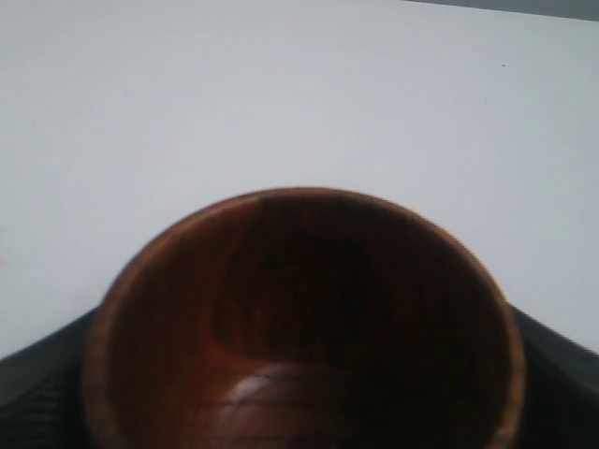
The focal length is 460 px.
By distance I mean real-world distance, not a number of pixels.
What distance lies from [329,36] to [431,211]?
169 millimetres

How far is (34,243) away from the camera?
0.183 m

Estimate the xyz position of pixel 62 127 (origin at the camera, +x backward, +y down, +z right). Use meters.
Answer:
(-0.236, -0.040, -0.120)

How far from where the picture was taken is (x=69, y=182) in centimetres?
20.8

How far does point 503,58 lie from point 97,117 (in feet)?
0.838

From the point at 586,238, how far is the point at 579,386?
154mm

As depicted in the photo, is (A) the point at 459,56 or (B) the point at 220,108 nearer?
(B) the point at 220,108

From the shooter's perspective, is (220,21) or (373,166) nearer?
(373,166)

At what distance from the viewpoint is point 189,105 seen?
255mm

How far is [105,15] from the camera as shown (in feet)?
1.063

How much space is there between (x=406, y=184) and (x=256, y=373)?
0.124m

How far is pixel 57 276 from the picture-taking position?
6.82 inches

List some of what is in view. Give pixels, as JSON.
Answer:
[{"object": "cup", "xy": [299, 319]}]

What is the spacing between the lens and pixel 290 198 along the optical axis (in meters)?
0.106

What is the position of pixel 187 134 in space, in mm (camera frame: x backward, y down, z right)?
(-237, -37, -57)

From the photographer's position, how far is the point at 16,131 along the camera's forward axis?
9.11 inches

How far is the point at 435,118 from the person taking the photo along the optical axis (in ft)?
0.847

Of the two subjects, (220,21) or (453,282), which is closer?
(453,282)
